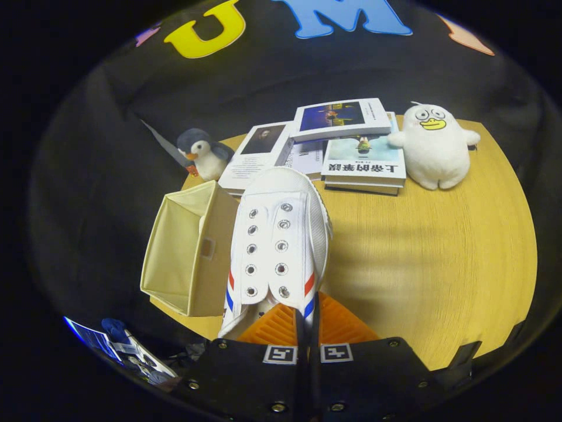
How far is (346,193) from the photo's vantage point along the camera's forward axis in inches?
15.79

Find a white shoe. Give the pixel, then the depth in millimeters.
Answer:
(278, 245), 134 millimeters

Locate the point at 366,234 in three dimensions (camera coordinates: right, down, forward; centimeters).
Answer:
(16.1, 5.1, 33.7)

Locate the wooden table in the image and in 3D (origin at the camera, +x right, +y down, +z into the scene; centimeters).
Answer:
(443, 264), at (28.5, 10.8, 23.9)

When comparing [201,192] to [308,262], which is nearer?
[308,262]

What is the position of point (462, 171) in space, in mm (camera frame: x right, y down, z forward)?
(316, -88, 219)

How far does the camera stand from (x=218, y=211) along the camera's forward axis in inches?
13.28

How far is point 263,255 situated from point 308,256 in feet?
0.106

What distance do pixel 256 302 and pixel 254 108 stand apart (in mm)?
740

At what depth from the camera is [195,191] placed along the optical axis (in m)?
0.348

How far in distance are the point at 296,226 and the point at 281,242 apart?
0.017 meters

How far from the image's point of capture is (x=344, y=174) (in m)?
0.337

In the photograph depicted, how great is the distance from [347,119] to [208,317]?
2.077 feet

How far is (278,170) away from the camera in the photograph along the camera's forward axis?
6.67 inches

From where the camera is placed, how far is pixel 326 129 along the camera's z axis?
1.264 ft

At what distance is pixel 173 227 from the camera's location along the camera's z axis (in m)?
0.434

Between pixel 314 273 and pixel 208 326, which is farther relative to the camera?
pixel 208 326

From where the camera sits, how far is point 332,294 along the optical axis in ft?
1.005

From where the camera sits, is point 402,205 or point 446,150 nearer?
point 446,150
